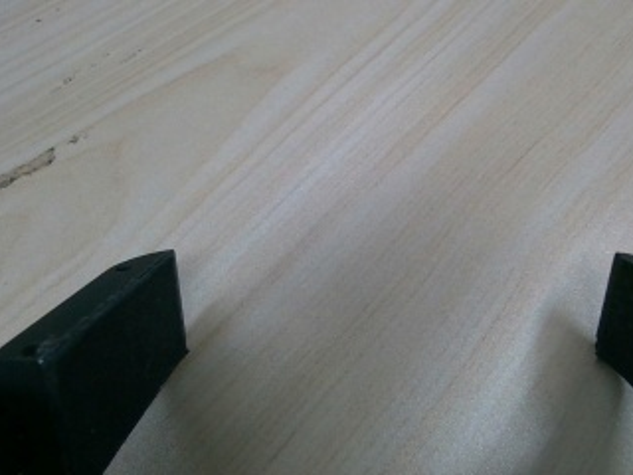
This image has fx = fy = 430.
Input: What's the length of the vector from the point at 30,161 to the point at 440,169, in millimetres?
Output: 116 millimetres.
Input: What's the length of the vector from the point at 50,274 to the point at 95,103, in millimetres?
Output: 56 millimetres.
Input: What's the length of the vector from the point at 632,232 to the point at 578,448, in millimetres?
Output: 56 millimetres.
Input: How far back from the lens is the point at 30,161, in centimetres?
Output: 12.8 centimetres.
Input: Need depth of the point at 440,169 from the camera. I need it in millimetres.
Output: 117 millimetres.
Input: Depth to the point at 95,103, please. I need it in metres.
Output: 0.137 metres.
